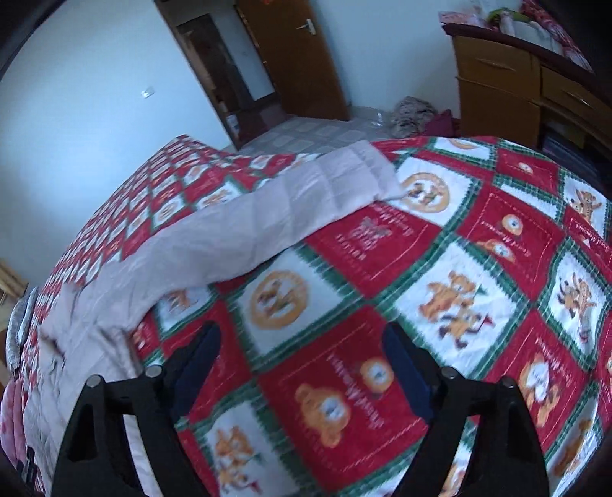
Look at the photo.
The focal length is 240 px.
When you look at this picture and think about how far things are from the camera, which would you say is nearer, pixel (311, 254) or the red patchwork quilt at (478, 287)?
red patchwork quilt at (478, 287)

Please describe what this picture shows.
The picture shows a bedroom in which a pale garment or cloth is spread across a bed with a red, white and green bear-patterned cover, with a brown door and a wooden piece of furniture in the background and two black gripper fingers in the foreground.

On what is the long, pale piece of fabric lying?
The long, pale piece of fabric is lying on the patterned bed covering.

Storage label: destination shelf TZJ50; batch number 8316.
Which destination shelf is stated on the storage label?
TZJ50

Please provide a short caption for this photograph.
Robot gripper above a colourful bed

